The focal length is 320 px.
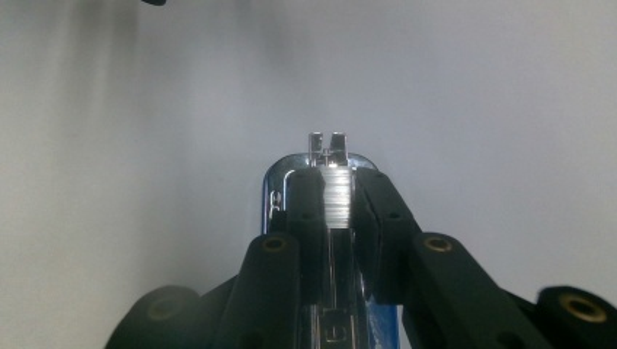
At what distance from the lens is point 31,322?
132 mm

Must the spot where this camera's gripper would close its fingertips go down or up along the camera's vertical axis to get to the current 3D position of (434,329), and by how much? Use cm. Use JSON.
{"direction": "down", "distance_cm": 2.2}

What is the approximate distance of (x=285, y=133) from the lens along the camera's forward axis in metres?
0.17

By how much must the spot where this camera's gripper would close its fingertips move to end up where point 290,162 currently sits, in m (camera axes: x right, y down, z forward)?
(-0.017, -0.012, 0.027)

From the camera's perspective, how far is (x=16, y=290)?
0.14 m

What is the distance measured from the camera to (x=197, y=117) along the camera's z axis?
176mm

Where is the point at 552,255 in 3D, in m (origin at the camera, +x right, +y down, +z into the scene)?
(0.114, 0.038, 0.146)

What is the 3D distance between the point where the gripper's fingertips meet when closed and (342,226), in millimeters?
20

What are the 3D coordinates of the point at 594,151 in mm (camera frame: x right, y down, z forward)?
(155, -12, 170)

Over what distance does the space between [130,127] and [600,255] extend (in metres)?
0.24

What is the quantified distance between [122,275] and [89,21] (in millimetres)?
172

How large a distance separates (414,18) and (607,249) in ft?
0.56

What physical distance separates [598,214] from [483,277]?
146mm

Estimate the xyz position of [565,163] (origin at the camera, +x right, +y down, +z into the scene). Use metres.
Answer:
(0.137, -0.006, 0.167)

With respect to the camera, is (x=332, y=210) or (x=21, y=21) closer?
(x=332, y=210)

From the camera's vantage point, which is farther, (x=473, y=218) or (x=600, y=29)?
(x=600, y=29)

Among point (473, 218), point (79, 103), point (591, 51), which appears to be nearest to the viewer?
point (473, 218)

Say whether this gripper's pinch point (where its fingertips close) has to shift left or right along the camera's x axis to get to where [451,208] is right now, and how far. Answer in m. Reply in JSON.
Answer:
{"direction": "right", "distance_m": 0.062}

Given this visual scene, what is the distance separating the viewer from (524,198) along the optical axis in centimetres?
15.8

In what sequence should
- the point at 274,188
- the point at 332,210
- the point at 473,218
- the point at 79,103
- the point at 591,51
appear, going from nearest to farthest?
1. the point at 332,210
2. the point at 274,188
3. the point at 473,218
4. the point at 79,103
5. the point at 591,51

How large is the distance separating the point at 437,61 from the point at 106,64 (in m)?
0.20

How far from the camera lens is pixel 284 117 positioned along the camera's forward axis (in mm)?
177

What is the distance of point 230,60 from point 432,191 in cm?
14.0

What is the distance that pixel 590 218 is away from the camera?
0.15 meters

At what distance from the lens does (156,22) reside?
0.21 metres

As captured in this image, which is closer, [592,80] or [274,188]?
[274,188]

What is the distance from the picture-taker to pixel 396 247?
0.07m
